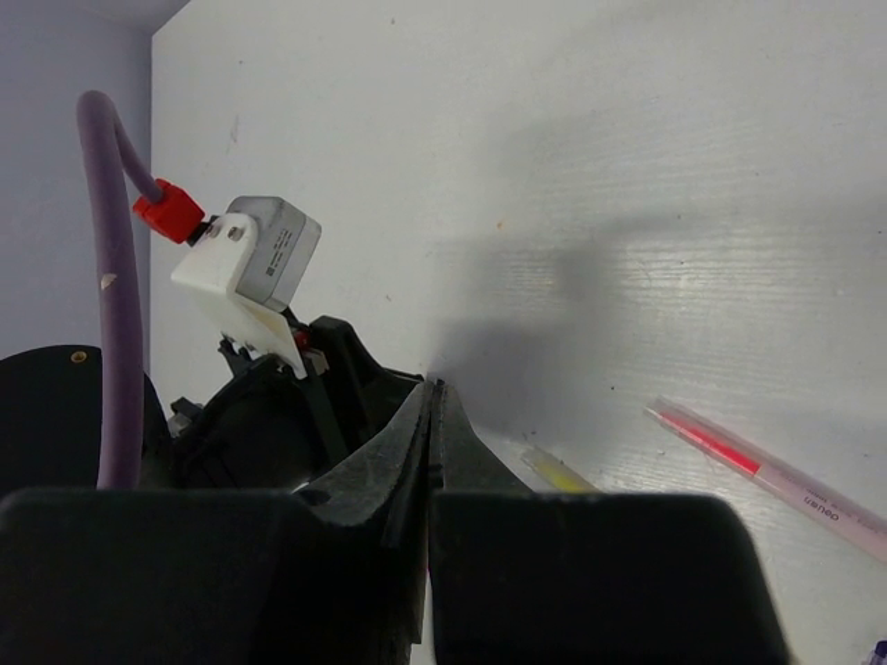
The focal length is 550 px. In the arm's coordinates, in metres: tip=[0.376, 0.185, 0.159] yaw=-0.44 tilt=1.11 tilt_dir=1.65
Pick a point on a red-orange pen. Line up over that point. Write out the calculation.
Red-orange pen: at (783, 481)
Where the gripper would land: (666, 374)
Gap right in the picture ≈ 0.048 m
Gap up in the picture ≈ -0.041 m
Picture right, in the arm's axes = (cos(yaw), sin(yaw)) = (cos(-0.44), sin(-0.44)) = (0.905, -0.426)
Picture up, in the arm's axes = (-sin(yaw), cos(yaw)) = (0.426, 0.905)
Move = gap right * picture right + gap up * picture up = 0.048 * (0.905, -0.426) + (-0.041) * (0.426, 0.905) = (0.026, -0.058) m
New position = tip + move = (0.376, 0.185) + (0.026, -0.058) = (0.402, 0.127) m
Distance to move = sqrt(0.026^2 + (-0.058)^2) = 0.064 m
Already lined up (within 0.02 m)? 0.064 >= 0.02, so no
